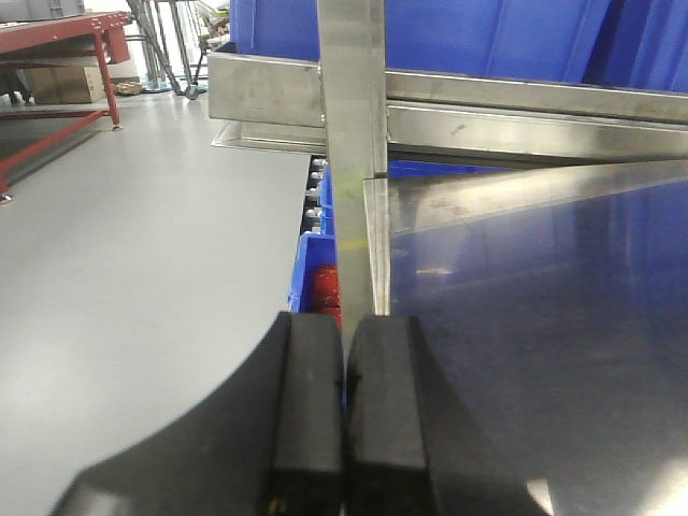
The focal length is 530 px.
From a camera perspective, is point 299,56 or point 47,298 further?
point 47,298

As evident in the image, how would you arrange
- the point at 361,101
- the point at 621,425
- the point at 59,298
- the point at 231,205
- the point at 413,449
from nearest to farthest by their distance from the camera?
the point at 413,449, the point at 621,425, the point at 361,101, the point at 59,298, the point at 231,205

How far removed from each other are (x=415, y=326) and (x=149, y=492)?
2.47 inches

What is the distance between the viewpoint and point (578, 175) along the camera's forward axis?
549mm

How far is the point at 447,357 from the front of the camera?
311mm

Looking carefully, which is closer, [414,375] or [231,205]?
[414,375]

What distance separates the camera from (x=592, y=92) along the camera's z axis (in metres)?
0.59

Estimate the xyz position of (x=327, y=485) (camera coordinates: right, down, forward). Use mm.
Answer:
(-1, 35, 74)

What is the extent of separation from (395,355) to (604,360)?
260 mm

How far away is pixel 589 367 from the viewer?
0.976ft

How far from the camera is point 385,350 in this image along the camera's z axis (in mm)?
99

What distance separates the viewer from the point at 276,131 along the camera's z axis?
0.62 m

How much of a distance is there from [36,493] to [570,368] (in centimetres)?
121.4

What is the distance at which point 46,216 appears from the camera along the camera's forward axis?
6.826 ft

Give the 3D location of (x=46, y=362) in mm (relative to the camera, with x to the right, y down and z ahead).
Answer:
(-679, 306, 1276)

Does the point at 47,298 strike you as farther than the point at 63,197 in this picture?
No

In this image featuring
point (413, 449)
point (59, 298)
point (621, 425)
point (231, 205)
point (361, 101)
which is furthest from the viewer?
point (231, 205)

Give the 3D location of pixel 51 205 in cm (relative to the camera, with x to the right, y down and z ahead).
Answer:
(-113.9, -11.7, 217.2)

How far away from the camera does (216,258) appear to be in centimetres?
169.0

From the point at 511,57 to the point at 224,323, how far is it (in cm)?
98.0

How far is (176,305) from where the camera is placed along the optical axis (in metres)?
1.46

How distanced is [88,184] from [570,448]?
8.089 ft

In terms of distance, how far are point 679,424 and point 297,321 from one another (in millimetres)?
260
